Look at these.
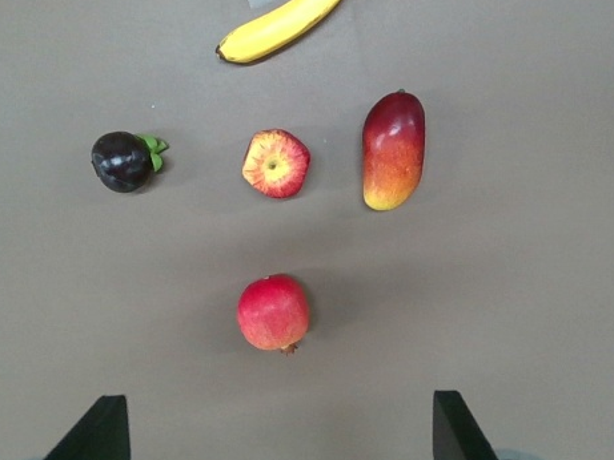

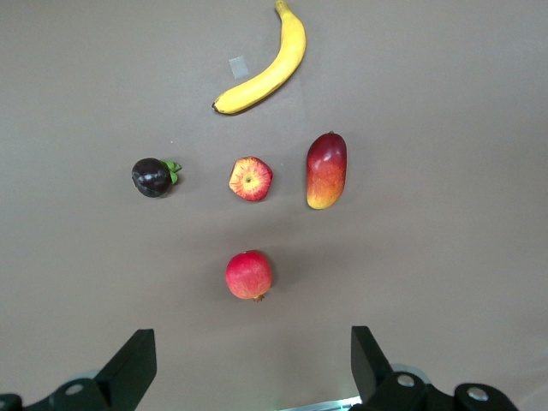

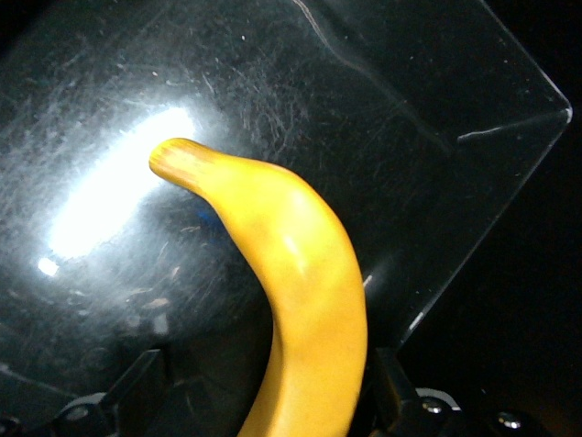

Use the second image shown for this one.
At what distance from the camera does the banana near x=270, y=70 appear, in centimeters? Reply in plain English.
50.2 cm, roughly.
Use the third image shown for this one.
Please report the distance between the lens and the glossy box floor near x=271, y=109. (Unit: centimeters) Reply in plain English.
15.5 cm or so.
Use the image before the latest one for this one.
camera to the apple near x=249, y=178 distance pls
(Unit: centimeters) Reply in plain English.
50.6 cm.
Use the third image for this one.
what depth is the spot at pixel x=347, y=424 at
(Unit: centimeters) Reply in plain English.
The camera is 12.8 cm from the spot at pixel x=347, y=424.
